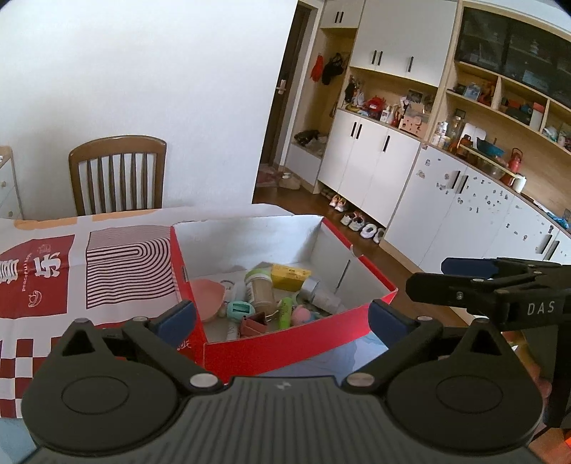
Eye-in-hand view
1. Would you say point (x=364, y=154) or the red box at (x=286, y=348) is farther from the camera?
Point (x=364, y=154).
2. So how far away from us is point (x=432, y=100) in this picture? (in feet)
6.2 ft.
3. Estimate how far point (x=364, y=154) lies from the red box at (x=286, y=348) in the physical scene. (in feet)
7.5 ft.
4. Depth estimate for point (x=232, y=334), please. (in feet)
1.1 ft.
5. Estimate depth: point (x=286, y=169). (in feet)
10.6 ft.
